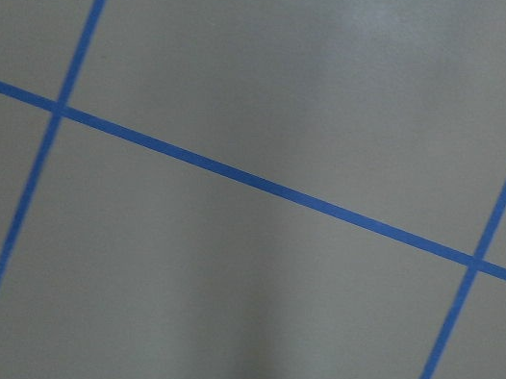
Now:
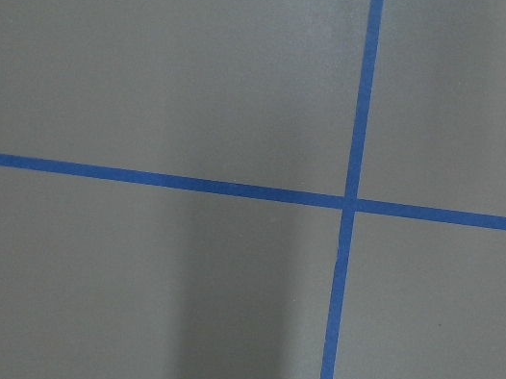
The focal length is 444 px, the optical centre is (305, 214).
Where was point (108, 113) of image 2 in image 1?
[202, 101]
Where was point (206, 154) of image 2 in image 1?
[287, 165]
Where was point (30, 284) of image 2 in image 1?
[88, 243]
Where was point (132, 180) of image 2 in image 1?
[210, 170]
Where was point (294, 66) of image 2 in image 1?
[390, 106]
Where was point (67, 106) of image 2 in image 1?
[164, 83]
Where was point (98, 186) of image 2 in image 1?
[176, 167]
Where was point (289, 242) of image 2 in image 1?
[342, 265]
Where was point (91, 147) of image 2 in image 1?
[179, 129]
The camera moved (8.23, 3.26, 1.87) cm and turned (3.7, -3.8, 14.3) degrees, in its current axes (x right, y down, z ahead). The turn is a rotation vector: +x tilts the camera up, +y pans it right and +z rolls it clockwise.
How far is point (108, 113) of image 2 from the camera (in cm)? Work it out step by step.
Same point in image 1: (202, 101)
Lens distortion: small
With the camera's turn undone = (202, 101) rotated by (-3.7, 3.8, -14.3) degrees = (213, 157)
Parallax in x = 213 − 108 = 105 px
Pixels from centre = 213 − 305 = -92 px
Depth = (focal length × move right − pixels from centre × move ahead) / parallax = (444 × 8.23 − (-92) × 1.87) / 105 = (3654.12 − (-172.04)) / 105 = 3826.16 / 105 = 36.4 cm
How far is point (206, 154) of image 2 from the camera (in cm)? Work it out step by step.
Same point in image 1: (287, 165)
Lens distortion: small
With the camera's turn undone = (287, 165) rotated by (-3.7, 3.8, -14.3) degrees = (308, 196)
Parallax in x = 308 − 206 = 102 px
Pixels from centre = 308 − 305 = 3 px
Depth = (focal length × move right − pixels from centre × move ahead) / parallax = (444 × 8.23 − 3 × 1.87) / 102 = (3654.12 − 5.61) / 102 = 3648.51 / 102 = 35.8 cm
